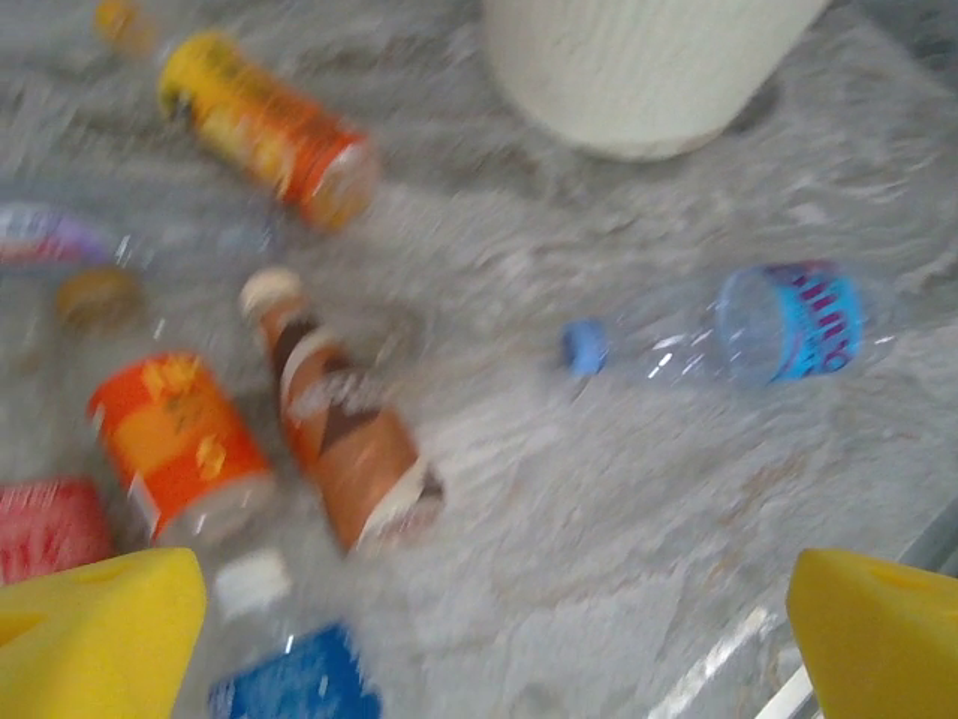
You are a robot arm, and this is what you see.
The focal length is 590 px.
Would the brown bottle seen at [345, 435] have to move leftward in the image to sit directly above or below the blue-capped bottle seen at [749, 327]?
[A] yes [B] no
B
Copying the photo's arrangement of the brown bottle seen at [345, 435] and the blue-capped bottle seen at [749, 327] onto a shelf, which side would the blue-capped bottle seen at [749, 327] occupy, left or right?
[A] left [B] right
B
